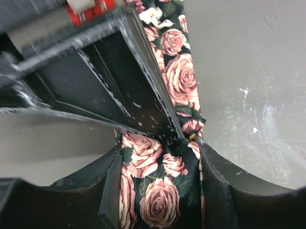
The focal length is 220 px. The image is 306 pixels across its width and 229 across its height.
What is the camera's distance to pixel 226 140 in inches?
5.85

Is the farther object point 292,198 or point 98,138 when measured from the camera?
point 98,138

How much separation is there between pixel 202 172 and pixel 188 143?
23 millimetres

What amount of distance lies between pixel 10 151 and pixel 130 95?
0.418 feet

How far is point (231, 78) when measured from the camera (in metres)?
0.158

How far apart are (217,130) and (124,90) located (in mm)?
79

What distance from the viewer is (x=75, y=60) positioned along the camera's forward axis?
0.094 m

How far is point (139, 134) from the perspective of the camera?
0.418 feet

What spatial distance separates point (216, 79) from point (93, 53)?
0.326 feet

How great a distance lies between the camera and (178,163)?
115 millimetres

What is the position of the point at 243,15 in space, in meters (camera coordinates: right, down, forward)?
(0.072, -0.079, 0.167)

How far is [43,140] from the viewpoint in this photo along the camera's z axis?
0.171m

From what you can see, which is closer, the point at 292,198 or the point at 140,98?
the point at 292,198

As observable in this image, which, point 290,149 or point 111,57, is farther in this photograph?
point 290,149

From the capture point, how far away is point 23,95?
0.324 feet

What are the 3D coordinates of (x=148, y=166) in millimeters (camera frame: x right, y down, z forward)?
(-2, 28, 116)

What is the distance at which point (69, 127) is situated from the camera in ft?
0.557

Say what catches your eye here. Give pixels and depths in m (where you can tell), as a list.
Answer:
- small roll (159, 203): 0.105 m
- flat tie (176, 65)
